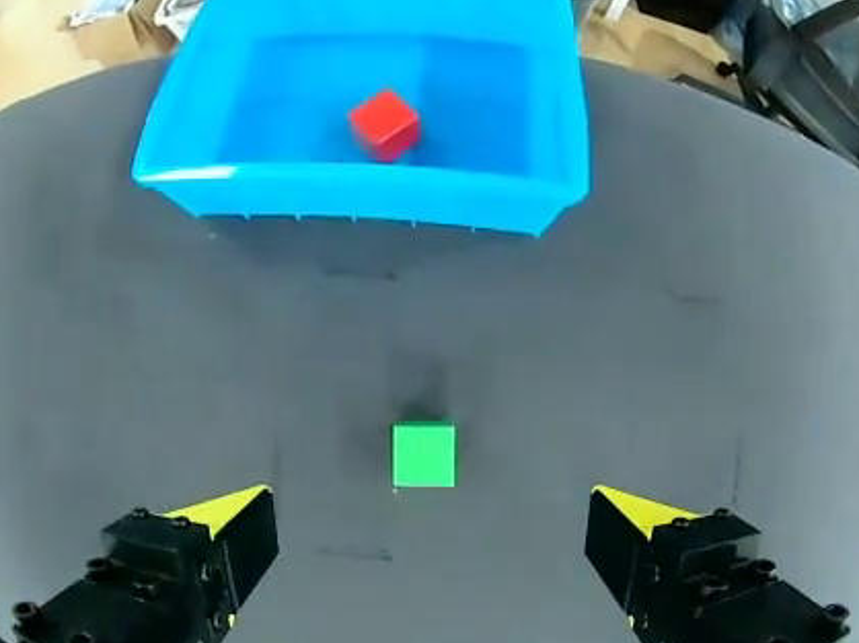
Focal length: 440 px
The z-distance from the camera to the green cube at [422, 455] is 7.9 inches.
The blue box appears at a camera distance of 7.9 inches.
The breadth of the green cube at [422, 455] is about 1.2 inches.
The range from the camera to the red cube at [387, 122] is 8.3 inches.
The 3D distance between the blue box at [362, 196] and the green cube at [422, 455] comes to 5.0 inches.
